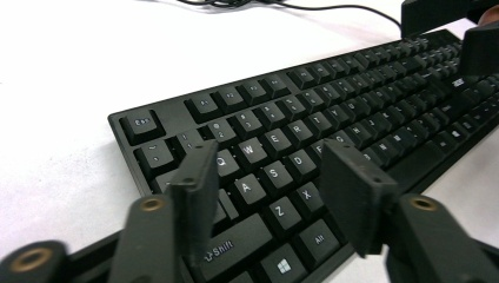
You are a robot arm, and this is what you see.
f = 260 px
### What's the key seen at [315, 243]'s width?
Roughly 1.9 centimeters.

